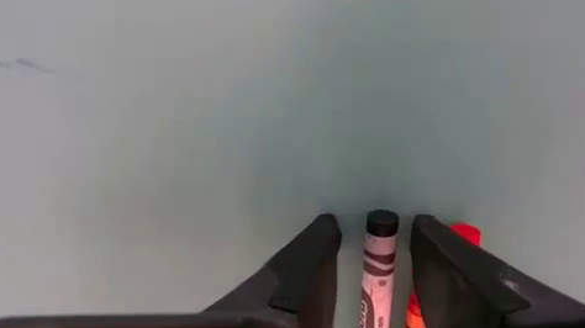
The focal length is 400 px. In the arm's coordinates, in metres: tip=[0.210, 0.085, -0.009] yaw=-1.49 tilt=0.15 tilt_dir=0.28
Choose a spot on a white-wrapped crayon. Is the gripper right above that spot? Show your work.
White-wrapped crayon: at (377, 291)
Spot straight below the gripper: (373, 234)
Offset right in the image: about 0.001 m
Offset up in the image: about -0.012 m
Image right, in the arm's axes = (cos(yaw), sin(yaw)) = (cos(-1.49), sin(-1.49)) = (0.081, -0.997)
Image up, in the arm's axes = (-sin(yaw), cos(yaw)) = (0.997, 0.081)
Move = offset right * image right + offset up * image up = 0.001 * (0.081, -0.997) + (-0.012) * (0.997, 0.081) = (-0.012, -0.002) m
Target = tip + move = (0.210, 0.085) + (-0.012, -0.002) = (0.198, 0.083) m
Distance to move = sqrt((-0.012)^2 + (-0.002)^2) = 0.012 m
Lined up (within 0.02 m)? 0.012 < 0.02, so yes
